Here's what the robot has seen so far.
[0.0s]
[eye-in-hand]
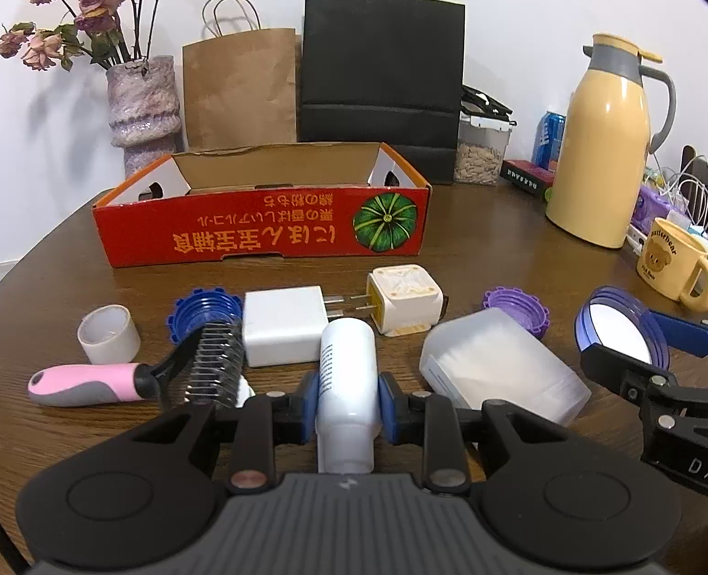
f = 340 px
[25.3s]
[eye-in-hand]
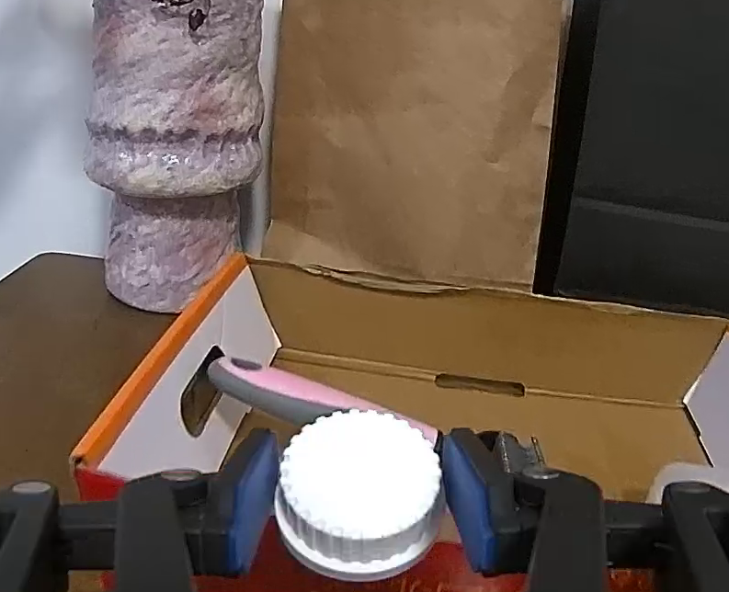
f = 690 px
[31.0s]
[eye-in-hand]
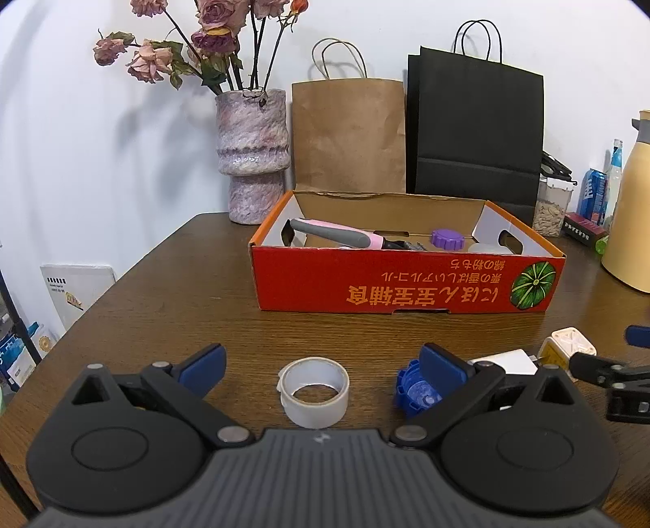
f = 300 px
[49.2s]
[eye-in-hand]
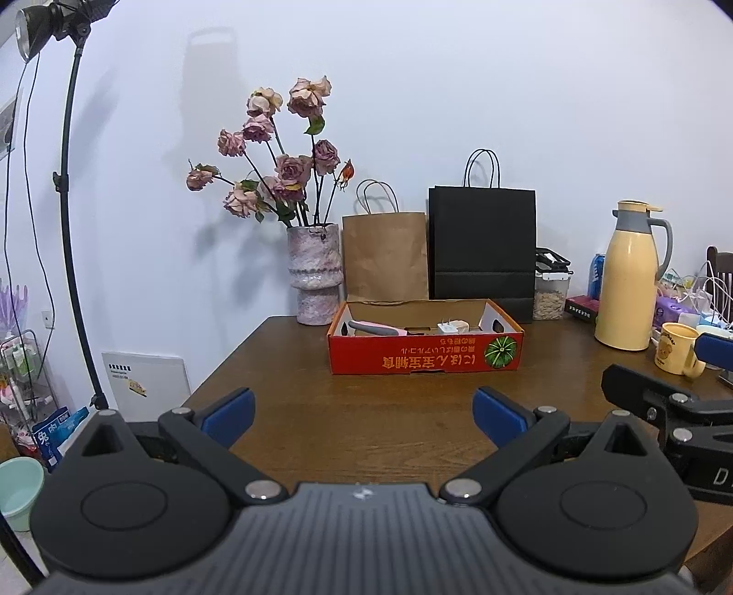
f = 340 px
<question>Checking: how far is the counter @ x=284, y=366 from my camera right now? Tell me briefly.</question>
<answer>Maybe 0.601 m.</answer>
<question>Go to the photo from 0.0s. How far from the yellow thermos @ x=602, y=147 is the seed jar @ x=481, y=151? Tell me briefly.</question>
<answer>Just about 0.235 m.</answer>
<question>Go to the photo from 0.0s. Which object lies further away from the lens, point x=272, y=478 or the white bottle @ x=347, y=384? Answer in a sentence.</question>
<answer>The more distant is the white bottle @ x=347, y=384.</answer>
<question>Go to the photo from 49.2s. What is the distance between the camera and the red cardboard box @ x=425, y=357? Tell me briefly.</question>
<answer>Estimated at 0.544 m.</answer>
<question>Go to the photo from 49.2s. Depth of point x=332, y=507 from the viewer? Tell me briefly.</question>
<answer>Around 0.054 m.</answer>
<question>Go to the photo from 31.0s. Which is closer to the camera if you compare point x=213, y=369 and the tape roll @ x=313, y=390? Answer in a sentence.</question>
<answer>Point x=213, y=369 is in front.</answer>
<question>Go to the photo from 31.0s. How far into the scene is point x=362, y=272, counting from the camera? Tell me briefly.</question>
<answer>Somewhere near 0.264 m.</answer>
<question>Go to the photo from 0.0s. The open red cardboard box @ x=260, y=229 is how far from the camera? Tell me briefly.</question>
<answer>Looks like 0.292 m.</answer>
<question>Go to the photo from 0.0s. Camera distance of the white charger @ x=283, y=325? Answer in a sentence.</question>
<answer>The white charger @ x=283, y=325 sits about 0.194 m away.</answer>
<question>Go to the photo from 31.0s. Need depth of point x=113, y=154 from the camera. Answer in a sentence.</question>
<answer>It's 0.577 m away.</answer>
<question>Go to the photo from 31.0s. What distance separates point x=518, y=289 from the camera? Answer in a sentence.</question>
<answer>I'd estimate 0.264 m.</answer>
